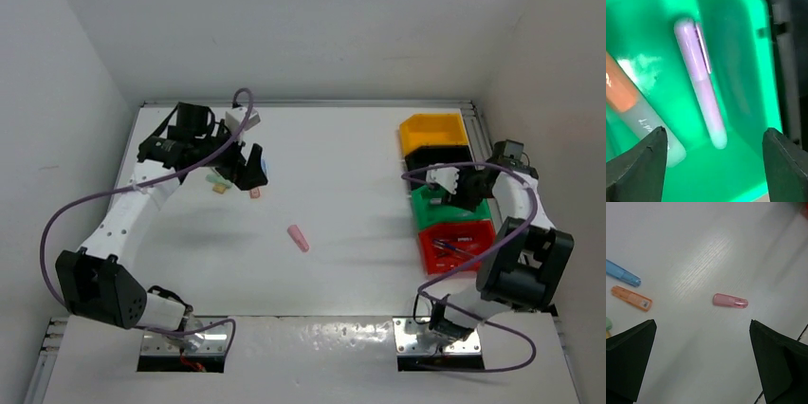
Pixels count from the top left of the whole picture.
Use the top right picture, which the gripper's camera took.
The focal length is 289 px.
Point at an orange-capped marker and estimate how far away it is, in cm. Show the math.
Position in the image: (620, 102)
Edges: (621, 119), (644, 99)
Span in the image = √((644 − 621)² + (119 − 99)²) = 30 px
Actual span ≈ 2.3 cm
Depth = focal length × actual span ÷ span in the image = 289 × 2.3 ÷ 30 = 22.2 cm
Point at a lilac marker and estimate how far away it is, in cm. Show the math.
Position in the image: (700, 80)
Edges: (684, 18), (721, 148)
Span in the image = √((721 − 684)² + (148 − 18)²) = 135 px
Actual span ≈ 11.7 cm
Depth = focal length × actual span ÷ span in the image = 289 × 11.7 ÷ 135 = 25.0 cm
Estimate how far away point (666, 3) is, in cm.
20.9
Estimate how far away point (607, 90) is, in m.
0.201
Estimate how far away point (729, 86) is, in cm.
22.8
